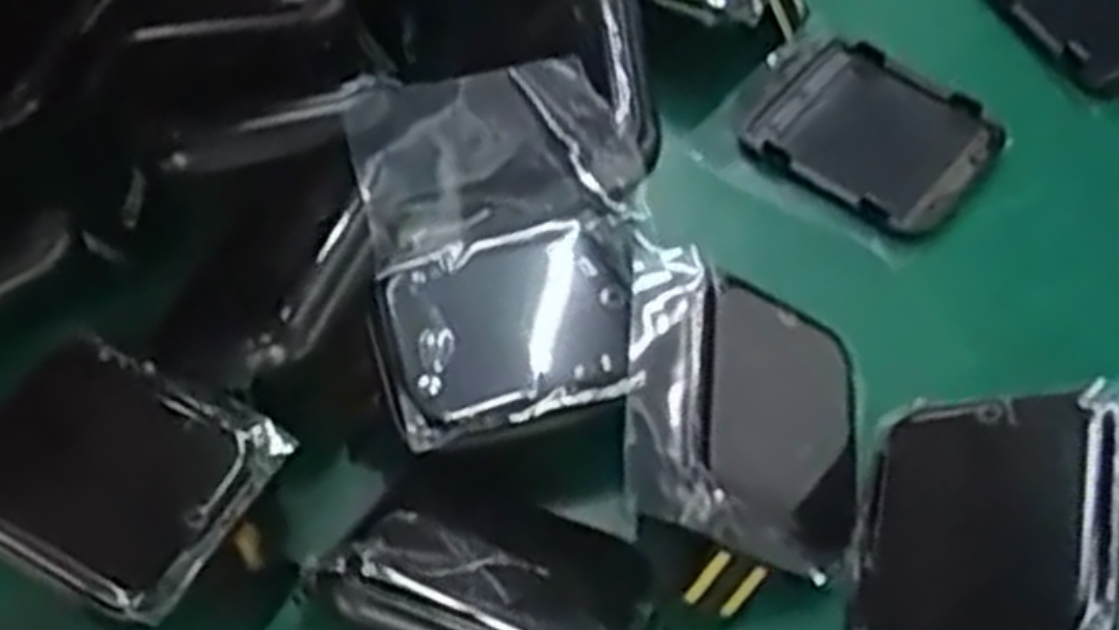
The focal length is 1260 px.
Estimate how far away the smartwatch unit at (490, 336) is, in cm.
19.0
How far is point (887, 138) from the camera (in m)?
0.22
